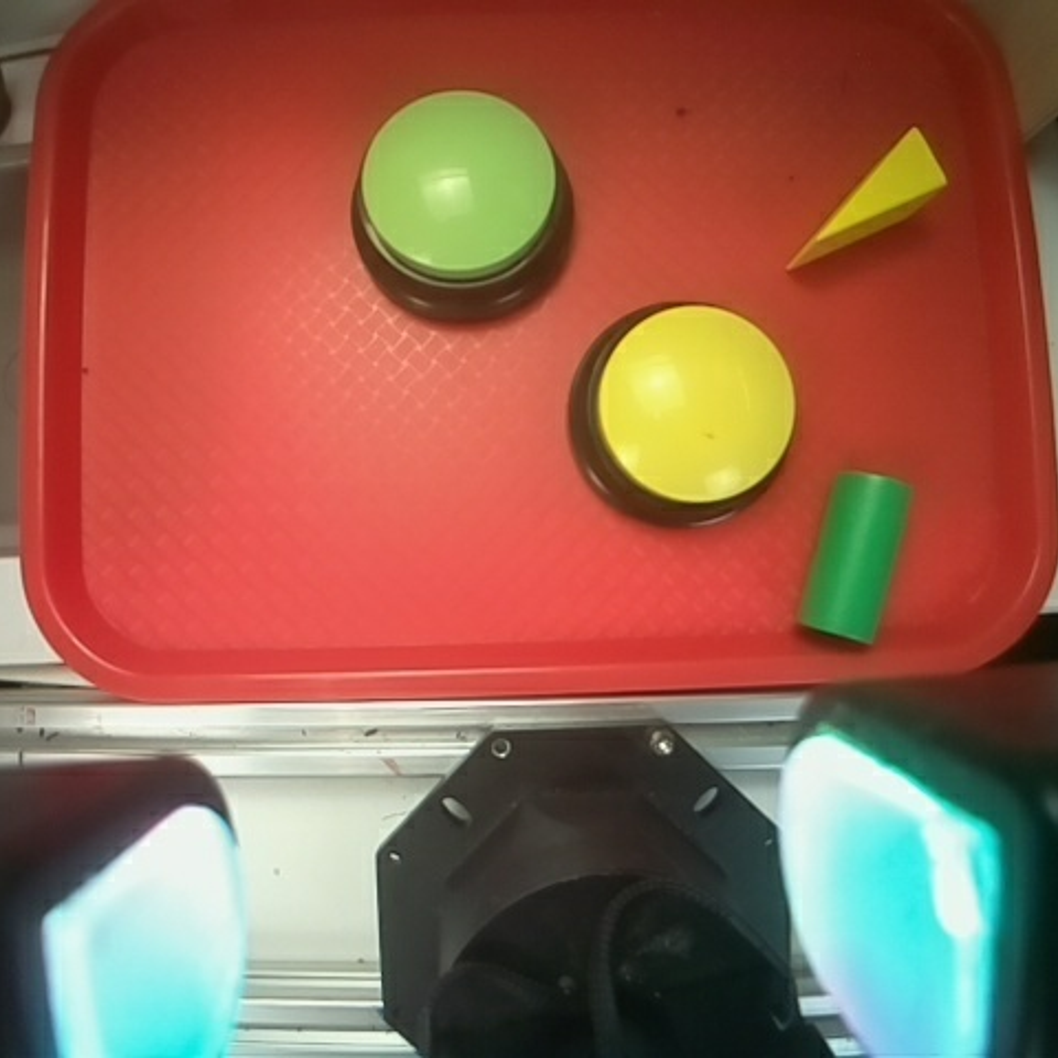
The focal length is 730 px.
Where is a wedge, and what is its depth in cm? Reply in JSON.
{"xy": [873, 199], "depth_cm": 27.1}
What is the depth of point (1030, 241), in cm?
28.6
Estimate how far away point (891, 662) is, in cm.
27.5
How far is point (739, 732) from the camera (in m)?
0.286
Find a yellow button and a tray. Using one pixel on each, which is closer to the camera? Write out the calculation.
Yellow button: at (693, 406), depth ≈ 25.8 cm
Tray: at (247, 552), depth ≈ 28.6 cm
Compare the depths: 25.8 < 28.6
Answer: yellow button
